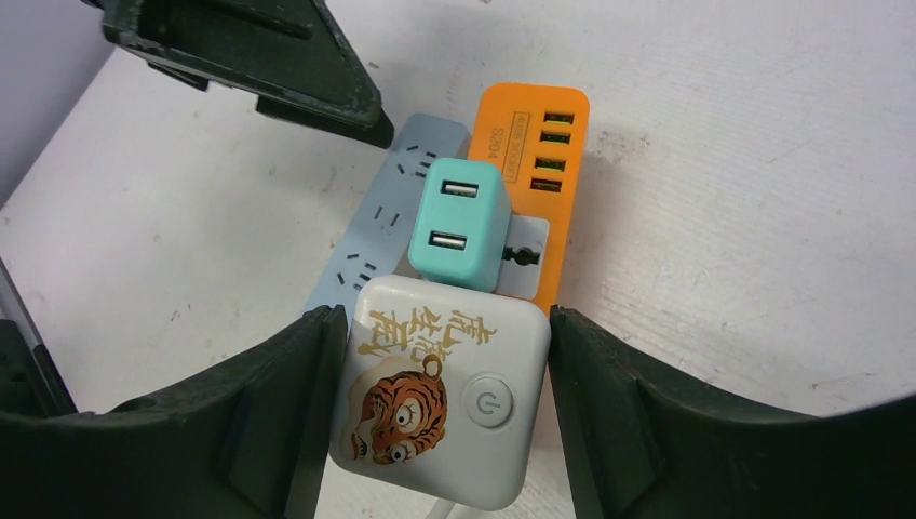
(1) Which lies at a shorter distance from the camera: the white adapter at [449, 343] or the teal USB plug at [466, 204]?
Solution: The white adapter is the nearer one.
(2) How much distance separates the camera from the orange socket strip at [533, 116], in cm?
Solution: Roughly 20.4 cm from the viewpoint.
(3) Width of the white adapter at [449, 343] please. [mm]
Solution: I'd estimate 53 mm.
